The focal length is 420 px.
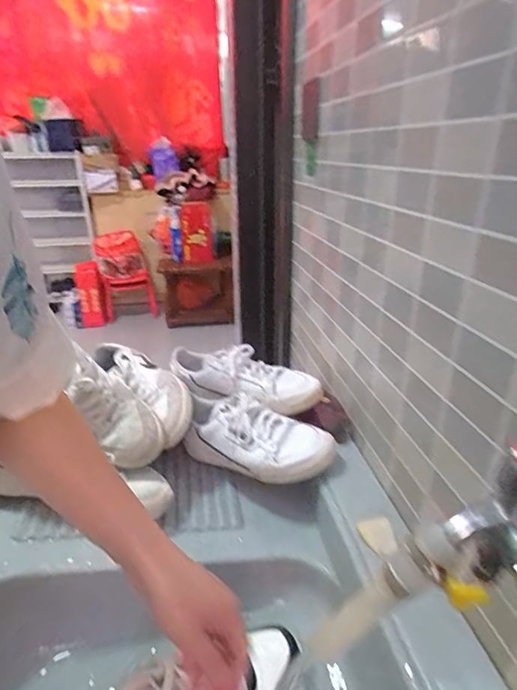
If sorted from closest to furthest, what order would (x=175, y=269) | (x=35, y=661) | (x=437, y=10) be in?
(x=437, y=10), (x=35, y=661), (x=175, y=269)

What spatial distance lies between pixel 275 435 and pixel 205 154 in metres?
2.52

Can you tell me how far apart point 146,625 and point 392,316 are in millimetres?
491

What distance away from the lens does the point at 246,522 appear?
1.986ft

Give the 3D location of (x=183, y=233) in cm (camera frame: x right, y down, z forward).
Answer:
(-44.6, -66.5, 253.0)

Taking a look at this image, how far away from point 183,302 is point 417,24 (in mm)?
2481

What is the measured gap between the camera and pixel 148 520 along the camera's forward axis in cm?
37.5

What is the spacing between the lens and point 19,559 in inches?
20.45

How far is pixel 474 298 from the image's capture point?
0.36 meters

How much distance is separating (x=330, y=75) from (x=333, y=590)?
68.0cm

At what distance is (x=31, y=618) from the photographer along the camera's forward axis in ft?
1.72

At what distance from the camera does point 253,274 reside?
1.46 metres

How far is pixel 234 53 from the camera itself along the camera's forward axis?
1251mm

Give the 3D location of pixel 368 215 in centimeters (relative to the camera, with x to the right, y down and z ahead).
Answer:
(13.5, -15.9, 52.0)

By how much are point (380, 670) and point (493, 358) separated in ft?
1.22

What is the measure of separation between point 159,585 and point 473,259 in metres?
0.38

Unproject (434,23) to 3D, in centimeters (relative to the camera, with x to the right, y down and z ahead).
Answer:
(15.1, -27.5, 36.2)

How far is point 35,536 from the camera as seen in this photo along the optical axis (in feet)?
1.78

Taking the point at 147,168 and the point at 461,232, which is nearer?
the point at 461,232

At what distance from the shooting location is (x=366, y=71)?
0.48 m

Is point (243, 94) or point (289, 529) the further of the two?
point (243, 94)

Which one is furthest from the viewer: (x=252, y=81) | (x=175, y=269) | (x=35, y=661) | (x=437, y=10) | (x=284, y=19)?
(x=175, y=269)

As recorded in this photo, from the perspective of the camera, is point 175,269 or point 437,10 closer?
point 437,10
